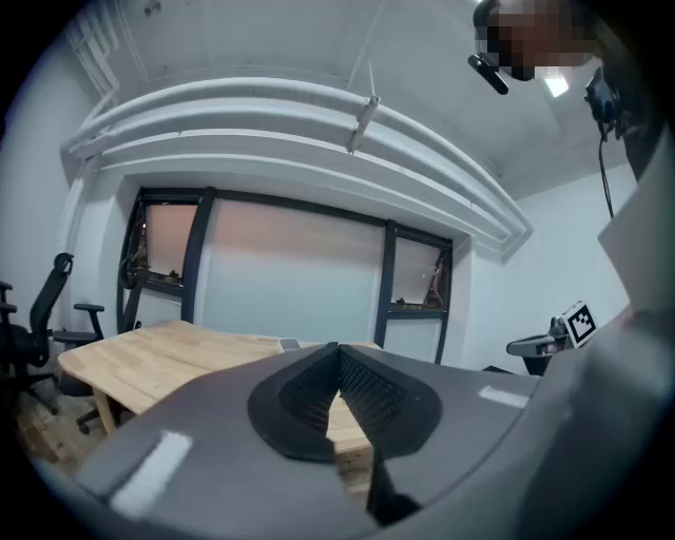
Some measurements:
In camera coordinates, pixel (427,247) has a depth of 181 centimeters.
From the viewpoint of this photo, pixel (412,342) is 163 centimeters away.
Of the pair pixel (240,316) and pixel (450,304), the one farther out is pixel (450,304).
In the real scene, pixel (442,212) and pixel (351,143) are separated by 114 centimeters, point to point.
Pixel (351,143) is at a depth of 87 centimeters.
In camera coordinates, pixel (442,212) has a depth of 140 centimeters.
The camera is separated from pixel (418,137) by 74 centimeters.
